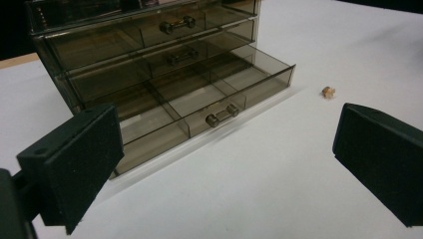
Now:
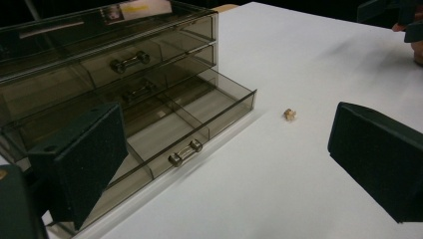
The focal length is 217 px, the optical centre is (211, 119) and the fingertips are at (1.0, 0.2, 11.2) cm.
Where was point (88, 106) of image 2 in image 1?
[134, 66]
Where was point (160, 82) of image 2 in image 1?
[201, 50]
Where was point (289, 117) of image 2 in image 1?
[328, 95]
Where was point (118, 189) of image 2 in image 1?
[156, 142]
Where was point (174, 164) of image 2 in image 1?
[210, 125]
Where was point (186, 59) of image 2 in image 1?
[227, 30]
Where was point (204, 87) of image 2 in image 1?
[240, 63]
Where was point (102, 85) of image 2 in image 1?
[150, 44]
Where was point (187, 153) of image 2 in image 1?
[224, 116]
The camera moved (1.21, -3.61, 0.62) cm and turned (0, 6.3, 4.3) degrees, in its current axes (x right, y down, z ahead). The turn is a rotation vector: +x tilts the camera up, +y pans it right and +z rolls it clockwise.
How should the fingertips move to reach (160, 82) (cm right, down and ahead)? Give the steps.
In image 1: (201, 50)
Lens distortion: small
Without the rotation = (201, 50) rotated by (0, -6.3, -4.3) degrees = (172, 51)
Shift in y = 51 - 82 = -31 px
Pixels from centre = 51 - 119 = -68 px
Depth = (focal length * move down - pixels from centre * move ahead) / shift = (217 * (-3.61) - (-68) * 0.62) / (-31) = (-783.37 - (-42.16)) / (-31) = -741.21 / (-31) = 23.9 cm
Right of the camera = (x - centre x) * depth / focal length = (160 - 211) * 23.9 / 217 = -5.6 cm
Down from the camera = (y - centre y) * depth / focal length = (82 - 119) * 23.9 / 217 = -4.1 cm
From the fingertips = (right, down, depth) - fingertips = (-5.6, -4.1, 23.9) - (1.0, 0.2, 11.2) = (-6.6, -4.3, 12.7) cm
Between the fingers? no
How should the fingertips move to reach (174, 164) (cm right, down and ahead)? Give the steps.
In image 1: (210, 125)
Lens distortion: small
Without the rotation = (210, 125) rotated by (0, -6.3, -4.3) degrees = (187, 126)
Shift in y = 126 - 164 = -38 px
Pixels from centre = 126 - 119 = 7 px
Depth = (focal length * move down - pixels from centre * move ahead) / shift = (217 * (-3.61) - 7 * 0.62) / (-38) = (-783.37 - 4.34) / (-38) = -787.71 / (-38) = 20.7 cm
Right of the camera = (x - centre x) * depth / focal length = (174 - 211) * 20.7 / 217 = -3.5 cm
Down from the camera = (y - centre y) * depth / focal length = (164 - 119) * 20.7 / 217 = 4.3 cm
From the fingertips = (right, down, depth) - fingertips = (-3.5, 4.3, 20.7) - (1.0, 0.2, 11.2) = (-4.5, 4.1, 9.5) cm
Between the fingers? no
